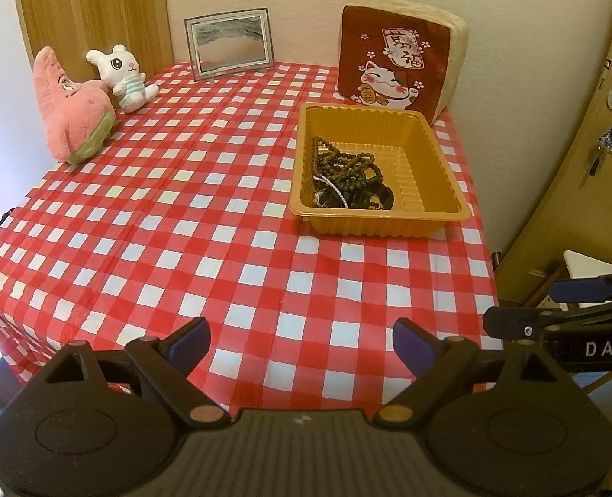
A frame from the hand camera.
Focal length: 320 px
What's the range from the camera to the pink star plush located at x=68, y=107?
16.4 inches
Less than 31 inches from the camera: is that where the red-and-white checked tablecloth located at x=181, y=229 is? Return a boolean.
true
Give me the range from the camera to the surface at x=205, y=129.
22.2 inches
